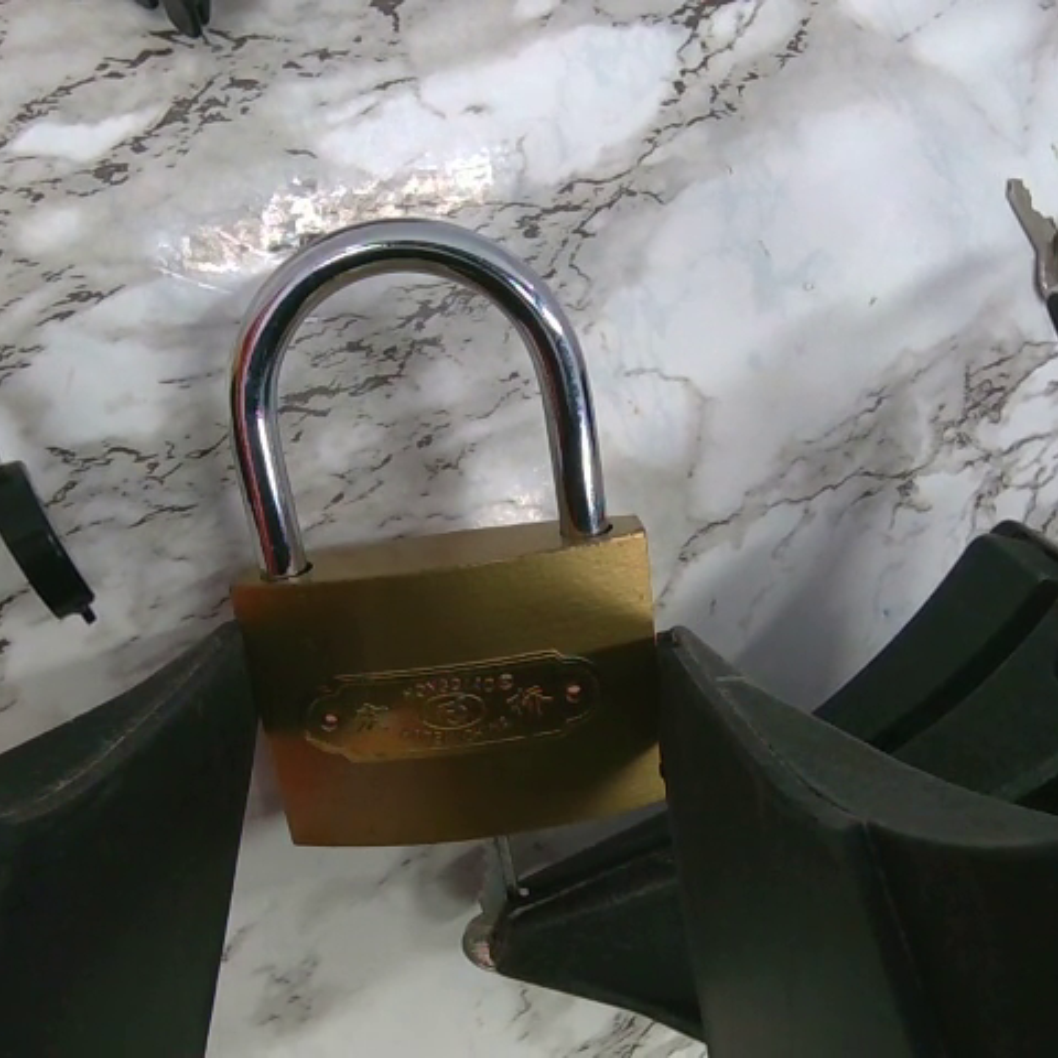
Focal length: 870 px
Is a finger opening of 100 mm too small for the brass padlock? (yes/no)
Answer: No.
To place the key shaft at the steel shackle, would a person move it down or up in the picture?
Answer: Up.
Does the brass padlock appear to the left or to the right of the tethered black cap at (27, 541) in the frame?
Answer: Right.
